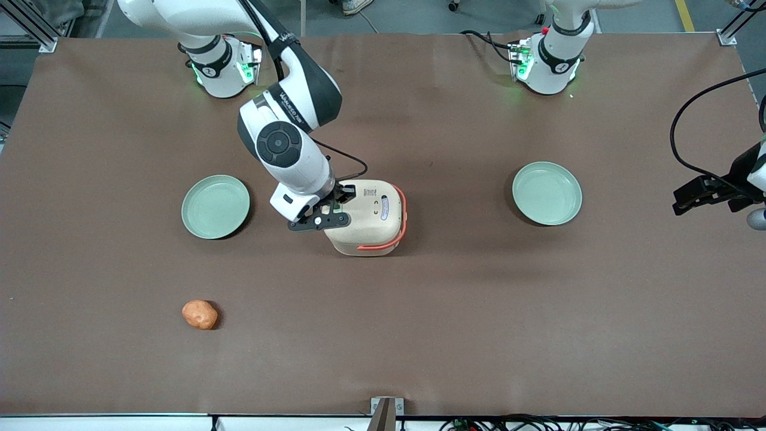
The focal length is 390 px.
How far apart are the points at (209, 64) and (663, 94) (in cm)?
142.4
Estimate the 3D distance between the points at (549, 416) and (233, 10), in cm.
107.0
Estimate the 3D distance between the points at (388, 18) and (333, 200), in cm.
207.2
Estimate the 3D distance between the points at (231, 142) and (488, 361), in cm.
97.9
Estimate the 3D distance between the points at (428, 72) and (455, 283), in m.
0.702
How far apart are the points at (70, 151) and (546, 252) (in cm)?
146.5
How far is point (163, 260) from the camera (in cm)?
110.2
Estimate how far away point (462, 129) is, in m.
1.237
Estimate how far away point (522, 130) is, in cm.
123.0
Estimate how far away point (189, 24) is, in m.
0.612
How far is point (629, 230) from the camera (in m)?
1.111
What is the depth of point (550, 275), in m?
1.073
